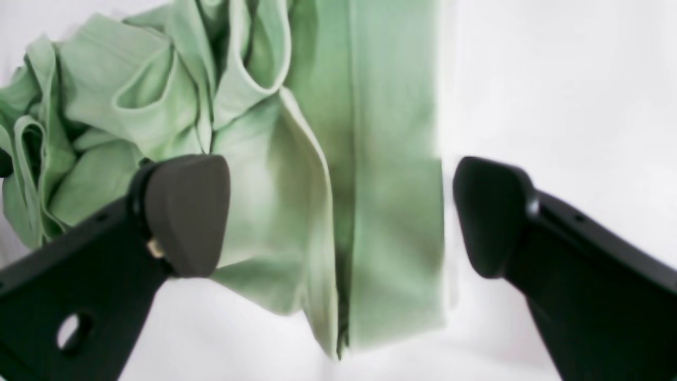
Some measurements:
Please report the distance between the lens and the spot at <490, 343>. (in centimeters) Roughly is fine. Close to 12 cm.
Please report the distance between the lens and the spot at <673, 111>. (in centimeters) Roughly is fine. Close to 9 cm.
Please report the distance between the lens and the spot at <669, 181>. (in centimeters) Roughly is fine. Close to 9 cm.
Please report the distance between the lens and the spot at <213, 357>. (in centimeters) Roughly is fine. Close to 21 cm.
